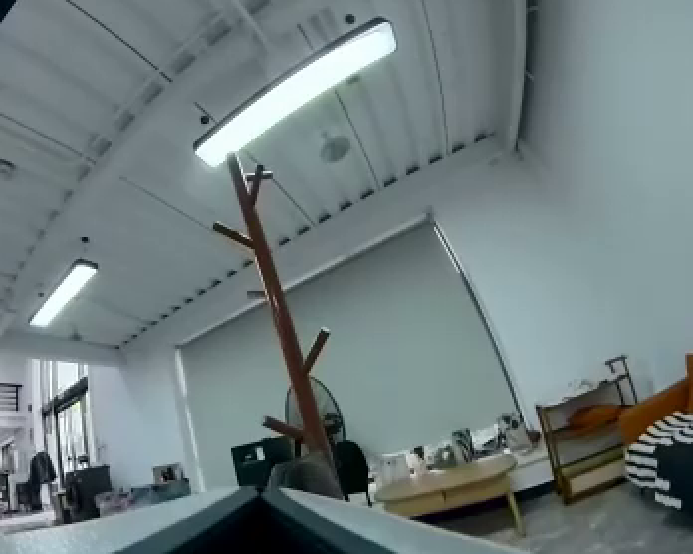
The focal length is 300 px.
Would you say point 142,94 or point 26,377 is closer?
point 142,94

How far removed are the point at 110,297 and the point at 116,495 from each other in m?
2.544

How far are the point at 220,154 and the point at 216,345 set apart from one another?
8.395 ft

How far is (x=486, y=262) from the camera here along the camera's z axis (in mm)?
2691

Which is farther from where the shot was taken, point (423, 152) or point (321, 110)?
point (423, 152)

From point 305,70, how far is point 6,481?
32.359ft

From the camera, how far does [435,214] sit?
9.735 feet

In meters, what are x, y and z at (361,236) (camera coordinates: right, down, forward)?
(0.150, -0.401, 3.064)

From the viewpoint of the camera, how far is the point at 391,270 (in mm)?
3081

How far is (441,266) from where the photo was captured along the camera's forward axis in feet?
9.695

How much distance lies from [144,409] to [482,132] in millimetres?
5031

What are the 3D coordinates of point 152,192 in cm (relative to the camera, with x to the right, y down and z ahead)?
(-138.8, -69.8, 195.8)

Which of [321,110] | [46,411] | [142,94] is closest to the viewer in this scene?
[142,94]

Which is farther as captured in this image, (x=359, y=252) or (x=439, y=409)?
(x=359, y=252)

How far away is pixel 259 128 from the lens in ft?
5.106

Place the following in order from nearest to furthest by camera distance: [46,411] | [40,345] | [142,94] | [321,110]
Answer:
1. [142,94]
2. [321,110]
3. [40,345]
4. [46,411]

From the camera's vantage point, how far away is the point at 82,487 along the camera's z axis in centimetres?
232.2

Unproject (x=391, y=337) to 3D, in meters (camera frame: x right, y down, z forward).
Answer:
(0.433, 0.560, 2.855)

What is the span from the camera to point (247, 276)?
3293 millimetres

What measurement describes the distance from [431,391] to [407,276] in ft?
3.623

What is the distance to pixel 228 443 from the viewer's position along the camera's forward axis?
115.06 inches

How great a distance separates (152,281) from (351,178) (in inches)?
89.23

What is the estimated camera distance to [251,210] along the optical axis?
2.117 feet
